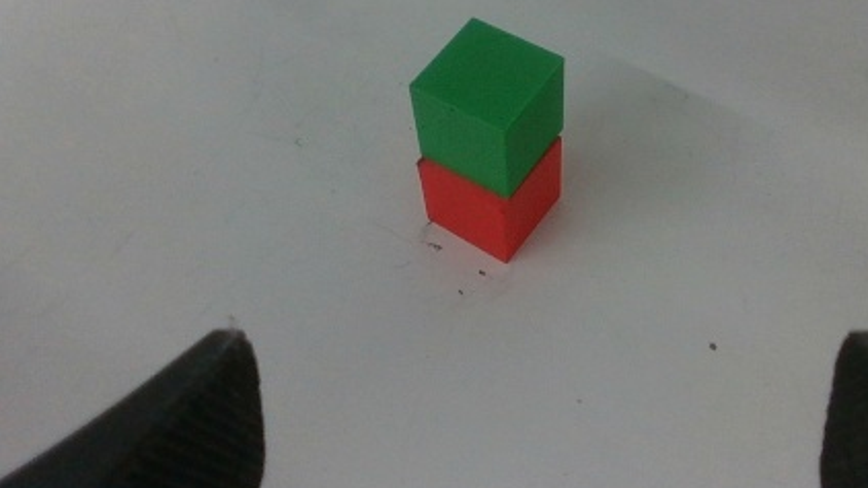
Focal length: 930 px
Give the distance from the end effector fingertips to the green cube. Answer in centimetres.
28.7 cm.
